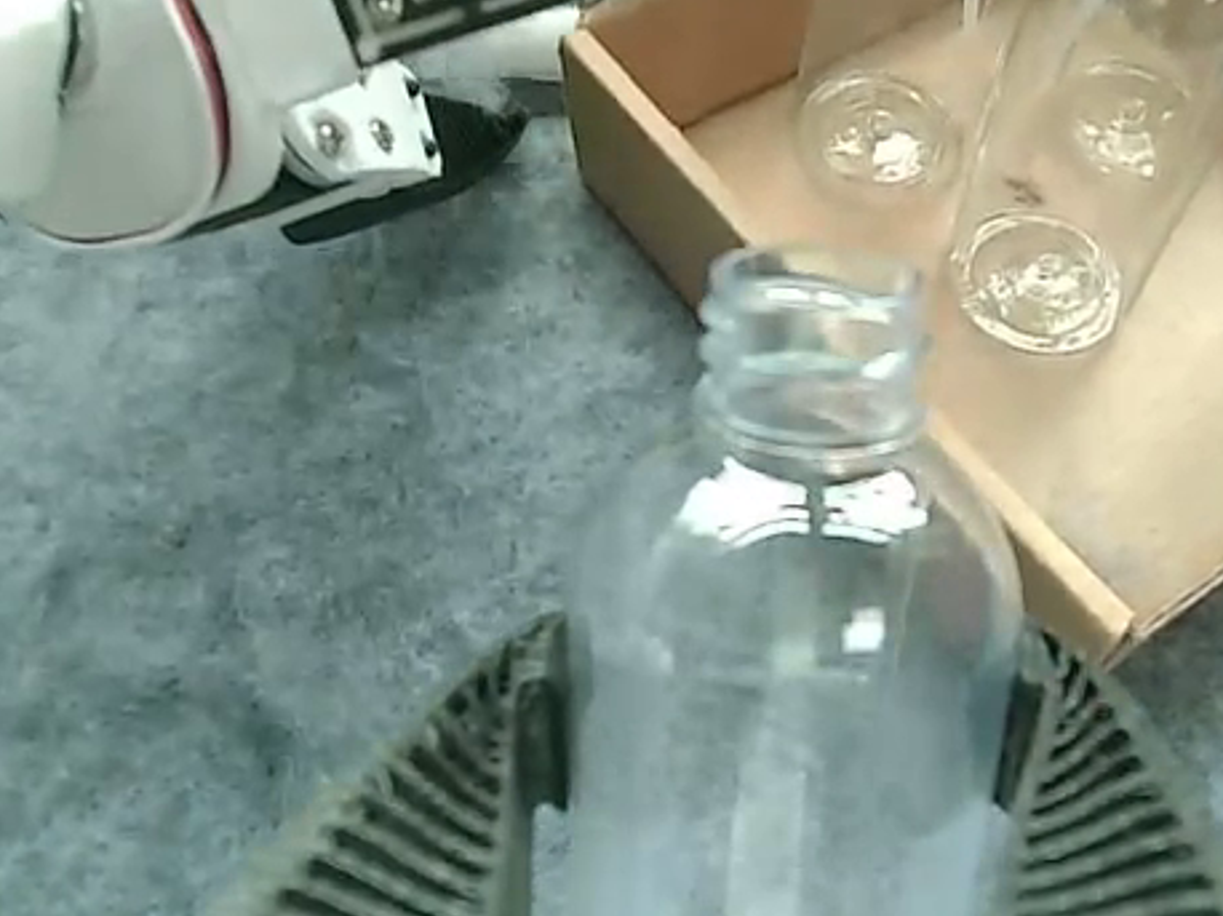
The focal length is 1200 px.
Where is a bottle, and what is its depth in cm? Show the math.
Pixel: (794, 604)
Edge pixels: (575, 654), (1015, 658)
Span in pixels = √((1015 − 575)² + (658 − 654)²) = 440 px
True span ≈ 4.4 cm
Depth = focal length × true span / span in pixels = 1200 × 4.4 / 440 = 12.0 cm
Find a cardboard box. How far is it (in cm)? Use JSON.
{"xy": [1146, 466], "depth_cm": 24.1}
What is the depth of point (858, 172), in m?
0.27
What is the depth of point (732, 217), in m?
0.21
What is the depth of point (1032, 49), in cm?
21.1
